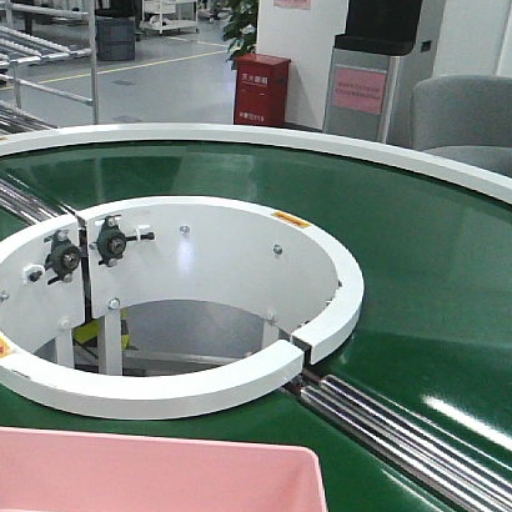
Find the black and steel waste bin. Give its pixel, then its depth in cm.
(372, 70), 324.9 cm
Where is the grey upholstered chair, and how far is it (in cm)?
(478, 120), 219.8 cm
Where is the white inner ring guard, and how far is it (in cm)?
(281, 269), 118.9 cm
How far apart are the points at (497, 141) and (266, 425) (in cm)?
190.2
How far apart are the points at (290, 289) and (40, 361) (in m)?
0.568
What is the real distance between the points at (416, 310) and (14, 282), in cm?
66.3
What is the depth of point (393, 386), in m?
0.806
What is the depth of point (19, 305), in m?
1.083
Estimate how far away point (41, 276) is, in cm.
111.0
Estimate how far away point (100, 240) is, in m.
1.201
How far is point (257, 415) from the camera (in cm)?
75.5
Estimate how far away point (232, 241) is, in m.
1.246
